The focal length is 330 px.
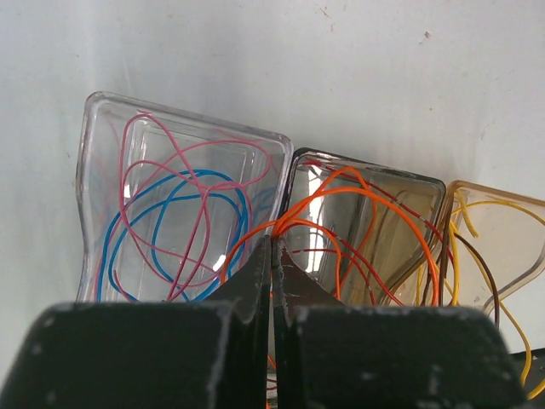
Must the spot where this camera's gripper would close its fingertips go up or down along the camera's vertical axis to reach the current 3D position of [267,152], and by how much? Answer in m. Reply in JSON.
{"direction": "up", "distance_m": 0.049}

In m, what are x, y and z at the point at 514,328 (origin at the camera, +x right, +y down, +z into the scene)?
(0.201, 0.102, 0.272)

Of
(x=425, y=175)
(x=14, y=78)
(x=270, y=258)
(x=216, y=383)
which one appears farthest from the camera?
(x=425, y=175)

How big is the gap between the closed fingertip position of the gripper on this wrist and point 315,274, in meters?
0.078

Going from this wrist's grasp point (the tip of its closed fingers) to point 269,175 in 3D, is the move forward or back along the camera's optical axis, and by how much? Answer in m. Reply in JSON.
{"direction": "forward", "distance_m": 0.048}

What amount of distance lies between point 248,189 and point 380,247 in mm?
99

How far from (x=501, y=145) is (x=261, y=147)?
177mm

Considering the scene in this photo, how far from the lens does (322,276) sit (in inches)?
8.58

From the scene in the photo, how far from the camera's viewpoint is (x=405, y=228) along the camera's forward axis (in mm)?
224

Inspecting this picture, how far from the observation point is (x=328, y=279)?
21.9 cm

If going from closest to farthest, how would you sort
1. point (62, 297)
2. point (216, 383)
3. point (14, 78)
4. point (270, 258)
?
point (216, 383) → point (270, 258) → point (14, 78) → point (62, 297)

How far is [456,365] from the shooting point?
0.030 metres

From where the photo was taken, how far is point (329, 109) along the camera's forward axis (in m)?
0.201

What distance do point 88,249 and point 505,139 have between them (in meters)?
0.283

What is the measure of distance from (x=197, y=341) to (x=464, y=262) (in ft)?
0.860

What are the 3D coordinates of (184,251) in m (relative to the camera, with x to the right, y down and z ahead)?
(-0.052, 0.027, 0.194)

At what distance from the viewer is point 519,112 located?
0.234 m

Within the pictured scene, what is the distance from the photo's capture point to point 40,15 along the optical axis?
16.0cm

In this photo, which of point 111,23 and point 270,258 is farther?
point 111,23

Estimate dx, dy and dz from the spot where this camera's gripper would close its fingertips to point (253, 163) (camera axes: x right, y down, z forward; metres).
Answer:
(-0.010, -0.043, 0.046)

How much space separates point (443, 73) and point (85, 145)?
0.221 metres

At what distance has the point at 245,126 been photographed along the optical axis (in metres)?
0.191

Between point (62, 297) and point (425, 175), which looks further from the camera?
point (425, 175)

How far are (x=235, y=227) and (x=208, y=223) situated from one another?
0.053ft

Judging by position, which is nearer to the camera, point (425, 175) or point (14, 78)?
point (14, 78)

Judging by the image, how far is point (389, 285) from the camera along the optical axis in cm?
23.0

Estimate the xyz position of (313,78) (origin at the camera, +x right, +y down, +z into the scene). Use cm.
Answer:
(2.4, -7.5, 19.6)
